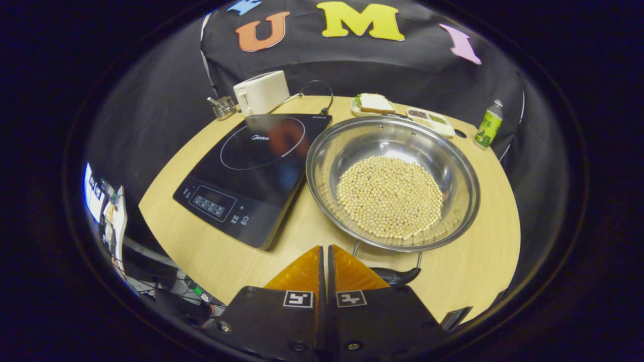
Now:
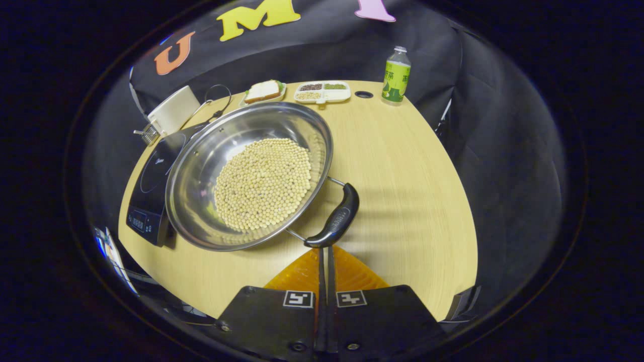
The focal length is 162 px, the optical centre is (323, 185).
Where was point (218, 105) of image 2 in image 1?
[315, 102]
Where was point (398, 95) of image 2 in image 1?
[488, 142]
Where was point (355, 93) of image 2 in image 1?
[454, 131]
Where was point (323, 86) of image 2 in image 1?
[427, 116]
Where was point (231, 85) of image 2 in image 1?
[332, 86]
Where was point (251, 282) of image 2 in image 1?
hidden
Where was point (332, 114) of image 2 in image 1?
hidden
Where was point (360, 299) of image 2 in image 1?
on the gripper
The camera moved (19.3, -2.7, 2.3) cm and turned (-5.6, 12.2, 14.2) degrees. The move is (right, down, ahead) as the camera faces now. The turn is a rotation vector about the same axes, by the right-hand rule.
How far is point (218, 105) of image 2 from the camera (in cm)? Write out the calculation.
In image 1: (315, 102)
Lens distortion: too large to triangulate
Depth by eye ≈ 48.2 cm
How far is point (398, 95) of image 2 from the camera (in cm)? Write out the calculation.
In image 1: (488, 142)
Lens distortion: too large to triangulate
Depth by eye ≈ 33.4 cm
